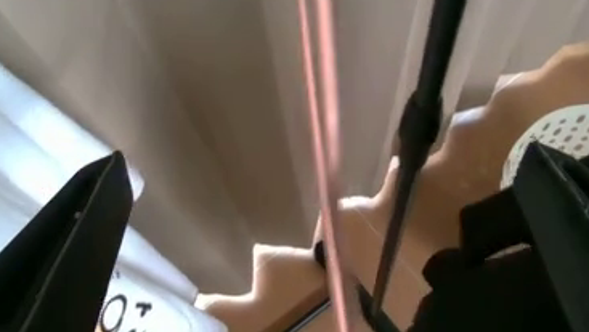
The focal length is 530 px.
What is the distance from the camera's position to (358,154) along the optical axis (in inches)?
42.32

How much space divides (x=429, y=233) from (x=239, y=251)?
0.47 meters

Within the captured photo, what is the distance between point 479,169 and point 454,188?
0.08m

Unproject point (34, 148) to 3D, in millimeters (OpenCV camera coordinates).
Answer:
(-204, -14, 409)

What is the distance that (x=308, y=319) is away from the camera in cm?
116.3

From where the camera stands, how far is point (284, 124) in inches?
29.60

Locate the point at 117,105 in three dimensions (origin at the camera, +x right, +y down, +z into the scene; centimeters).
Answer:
(-16.9, -5.8, 50.2)

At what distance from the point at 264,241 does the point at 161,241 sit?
1.606 feet

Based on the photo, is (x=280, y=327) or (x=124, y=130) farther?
(x=280, y=327)

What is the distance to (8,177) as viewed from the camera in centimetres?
36.6

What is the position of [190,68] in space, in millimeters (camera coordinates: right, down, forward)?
(-123, -114, 620)

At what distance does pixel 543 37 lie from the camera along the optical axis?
126.7cm

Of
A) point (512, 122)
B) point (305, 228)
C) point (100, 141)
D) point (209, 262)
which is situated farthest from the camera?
point (512, 122)

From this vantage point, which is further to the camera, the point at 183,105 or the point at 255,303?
the point at 255,303

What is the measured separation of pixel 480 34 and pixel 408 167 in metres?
0.55

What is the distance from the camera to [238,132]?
30.30 inches

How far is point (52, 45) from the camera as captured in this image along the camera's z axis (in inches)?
15.94

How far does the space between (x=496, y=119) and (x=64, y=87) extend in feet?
3.89

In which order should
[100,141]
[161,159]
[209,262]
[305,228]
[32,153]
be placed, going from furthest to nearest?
1. [305,228]
2. [209,262]
3. [161,159]
4. [100,141]
5. [32,153]

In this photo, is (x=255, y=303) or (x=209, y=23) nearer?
(x=209, y=23)

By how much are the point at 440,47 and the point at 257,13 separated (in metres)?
0.25

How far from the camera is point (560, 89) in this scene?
1.41 m

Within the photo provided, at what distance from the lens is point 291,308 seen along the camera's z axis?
1.19 metres
